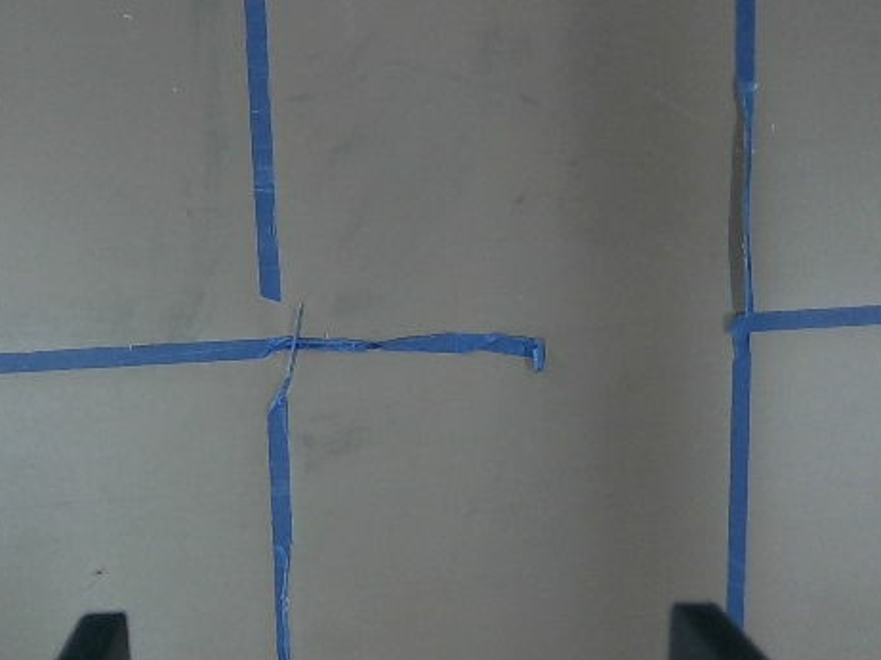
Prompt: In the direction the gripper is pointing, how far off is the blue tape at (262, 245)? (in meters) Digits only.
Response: 0.277

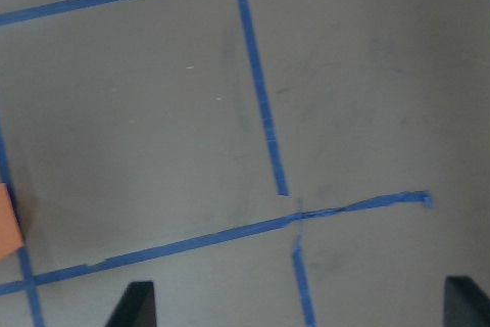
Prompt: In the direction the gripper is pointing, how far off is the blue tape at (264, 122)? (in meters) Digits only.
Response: 0.284

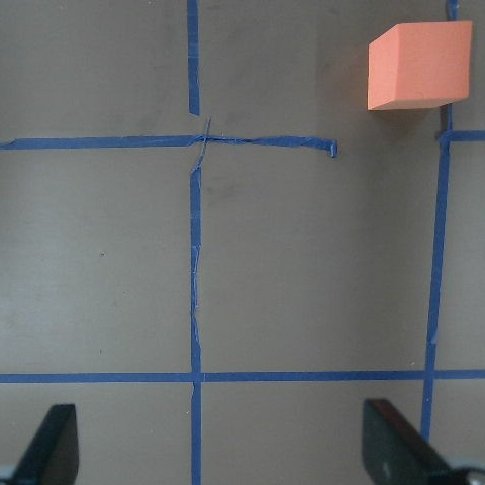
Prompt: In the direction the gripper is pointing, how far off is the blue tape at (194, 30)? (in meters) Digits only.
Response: 0.301

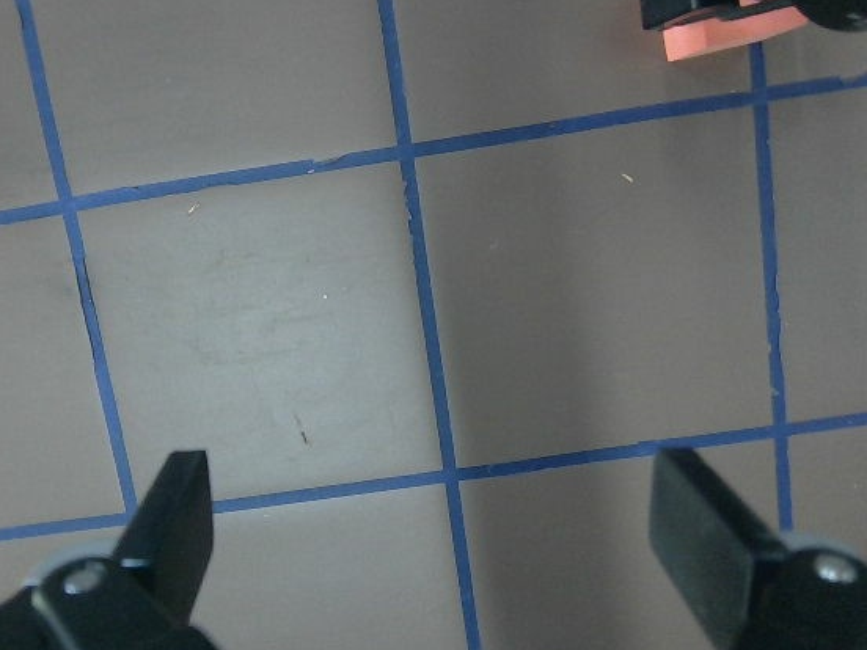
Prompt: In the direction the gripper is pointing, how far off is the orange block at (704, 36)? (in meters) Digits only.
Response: 0.314

